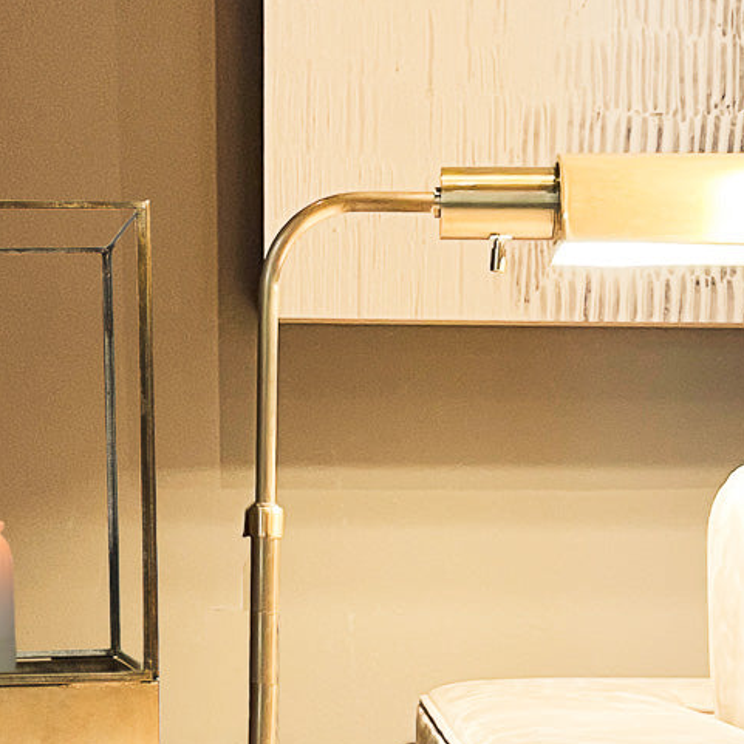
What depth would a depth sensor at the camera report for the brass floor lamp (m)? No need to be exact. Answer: 1.2 m
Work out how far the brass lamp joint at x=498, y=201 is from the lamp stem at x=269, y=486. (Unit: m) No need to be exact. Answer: 0.2 m
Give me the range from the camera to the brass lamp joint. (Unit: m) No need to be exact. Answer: 1.2 m
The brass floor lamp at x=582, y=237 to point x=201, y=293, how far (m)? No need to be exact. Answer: 0.4 m
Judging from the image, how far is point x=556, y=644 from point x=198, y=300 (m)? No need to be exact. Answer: 0.3 m
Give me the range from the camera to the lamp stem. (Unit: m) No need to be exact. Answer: 1.3 m
